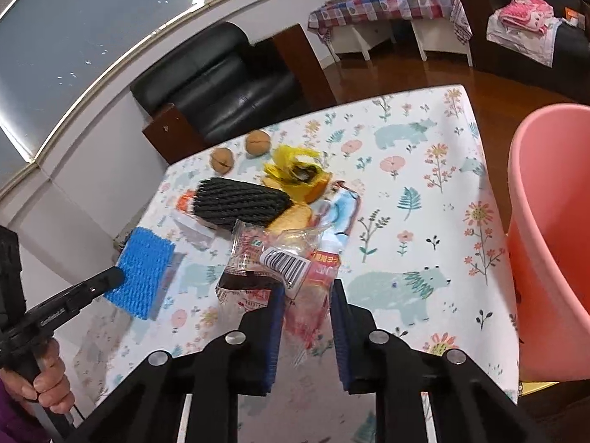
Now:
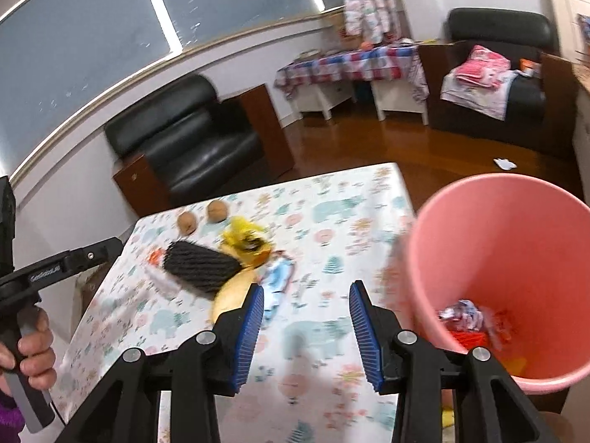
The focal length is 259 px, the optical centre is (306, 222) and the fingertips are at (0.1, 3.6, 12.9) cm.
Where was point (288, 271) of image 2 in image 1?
[351, 207]
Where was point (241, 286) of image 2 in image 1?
[291, 227]
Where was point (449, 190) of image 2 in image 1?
[539, 115]
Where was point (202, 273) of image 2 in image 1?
[240, 214]
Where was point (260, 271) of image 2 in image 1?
[316, 207]
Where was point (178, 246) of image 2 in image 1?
[210, 184]
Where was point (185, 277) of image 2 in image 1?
[220, 221]
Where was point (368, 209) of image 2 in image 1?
[443, 134]
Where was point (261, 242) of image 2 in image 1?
[314, 171]
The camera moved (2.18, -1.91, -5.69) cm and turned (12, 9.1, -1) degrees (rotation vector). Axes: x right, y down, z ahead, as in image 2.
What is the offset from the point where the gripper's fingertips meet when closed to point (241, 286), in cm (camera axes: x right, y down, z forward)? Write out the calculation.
Match in image 1: (291, 227)
Lens distortion: small
Without the rotation = (291, 227) rotated by (-12, -9.1, 1) degrees = (247, 283)
Parallax in x = 247 - 241 = 6 px, too small to triangulate
Depth by eye ≈ 24.6 cm
Right of the camera ≈ -6.4 cm
Down from the camera ≈ 6.4 cm
Offset = (right, down, depth) - fingertips = (-6.4, 6.4, 24.6) - (0.1, 3.6, 12.9) = (-6.5, 2.8, 11.7) cm
If I closed now, would that point be between the fingertips? no
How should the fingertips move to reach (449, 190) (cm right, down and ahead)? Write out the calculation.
Match in image 1: (539, 115)
Lens distortion: too large to triangulate
Depth by eye ≈ 22.7 cm
Right of the camera ≈ 14.3 cm
Down from the camera ≈ -3.2 cm
Offset = (right, down, depth) - fingertips = (14.3, -3.2, 22.7) - (0.1, 3.6, 12.9) = (14.2, -6.8, 9.8) cm
If I closed now, would that point be between the fingertips? no
